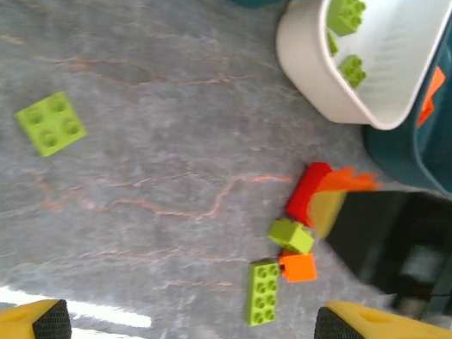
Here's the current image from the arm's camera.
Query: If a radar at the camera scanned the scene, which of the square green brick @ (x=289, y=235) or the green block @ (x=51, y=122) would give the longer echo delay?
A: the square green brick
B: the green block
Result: A
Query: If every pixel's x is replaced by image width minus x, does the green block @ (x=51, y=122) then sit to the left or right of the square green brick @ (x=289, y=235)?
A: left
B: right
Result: B
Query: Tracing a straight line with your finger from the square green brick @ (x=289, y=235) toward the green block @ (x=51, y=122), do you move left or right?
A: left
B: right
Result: A
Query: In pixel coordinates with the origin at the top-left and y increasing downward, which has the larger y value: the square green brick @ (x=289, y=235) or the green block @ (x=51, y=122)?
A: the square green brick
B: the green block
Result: A
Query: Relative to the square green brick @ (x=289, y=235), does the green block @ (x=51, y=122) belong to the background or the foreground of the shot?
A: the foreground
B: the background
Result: A
